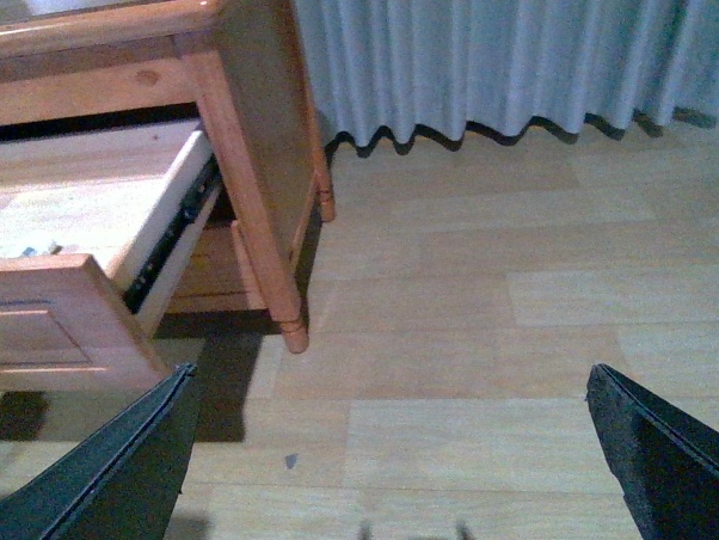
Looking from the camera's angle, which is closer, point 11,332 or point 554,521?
point 11,332

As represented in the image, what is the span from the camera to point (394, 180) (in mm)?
1142

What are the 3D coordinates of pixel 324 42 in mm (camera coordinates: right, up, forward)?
(-80, 515, 1077)

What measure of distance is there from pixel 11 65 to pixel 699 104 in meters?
1.334

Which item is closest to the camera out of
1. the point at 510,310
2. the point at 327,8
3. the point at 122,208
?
the point at 122,208

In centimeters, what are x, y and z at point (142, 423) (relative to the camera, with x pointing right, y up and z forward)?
(-3.7, -2.6, 7.9)

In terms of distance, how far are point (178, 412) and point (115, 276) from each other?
0.262m

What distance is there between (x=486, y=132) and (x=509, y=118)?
11.5cm

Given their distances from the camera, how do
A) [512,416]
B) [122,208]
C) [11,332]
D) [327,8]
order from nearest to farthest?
[11,332], [122,208], [512,416], [327,8]

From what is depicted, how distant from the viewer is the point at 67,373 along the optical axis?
35.3cm

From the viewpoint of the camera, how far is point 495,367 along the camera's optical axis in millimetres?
702

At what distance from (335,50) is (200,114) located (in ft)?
2.229

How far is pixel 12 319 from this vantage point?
31.7 cm

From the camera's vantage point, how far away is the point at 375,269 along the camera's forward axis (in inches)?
35.60

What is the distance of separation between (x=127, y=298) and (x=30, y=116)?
0.291 m

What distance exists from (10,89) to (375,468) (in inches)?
22.97

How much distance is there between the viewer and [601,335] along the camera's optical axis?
0.722 metres

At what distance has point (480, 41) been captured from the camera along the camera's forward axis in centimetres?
105.8

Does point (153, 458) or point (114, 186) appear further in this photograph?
point (114, 186)

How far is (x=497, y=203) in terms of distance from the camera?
3.324 ft

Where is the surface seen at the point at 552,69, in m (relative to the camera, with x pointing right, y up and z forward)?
(0.439, 0.456, 1.088)

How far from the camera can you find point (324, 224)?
3.432 feet
